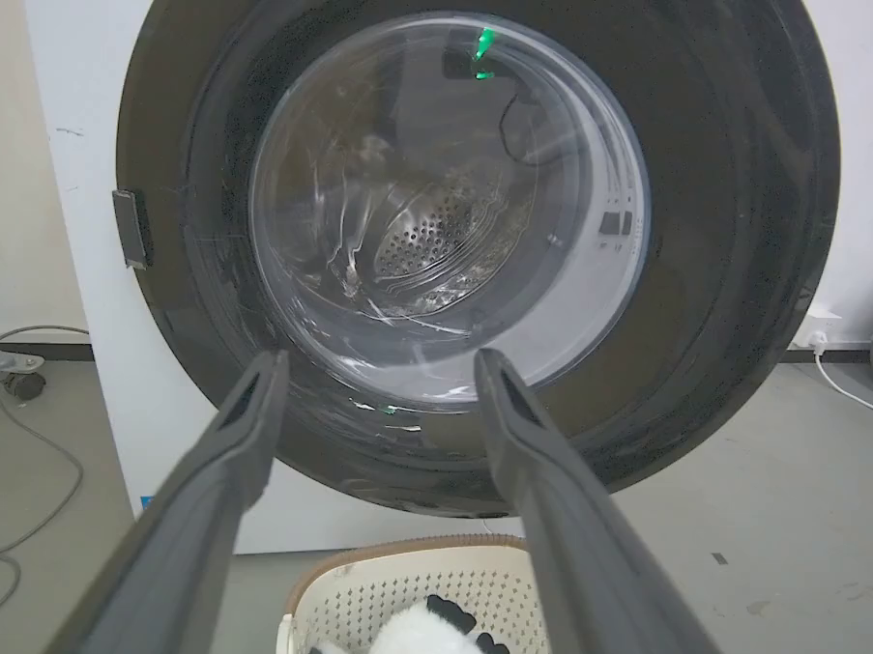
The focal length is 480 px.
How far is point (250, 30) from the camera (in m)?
0.325
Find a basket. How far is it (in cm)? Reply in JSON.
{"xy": [465, 568], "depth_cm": 53.9}
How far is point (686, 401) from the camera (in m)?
0.366
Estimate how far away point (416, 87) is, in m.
0.399
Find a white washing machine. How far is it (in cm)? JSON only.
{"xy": [388, 184], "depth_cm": 45.6}
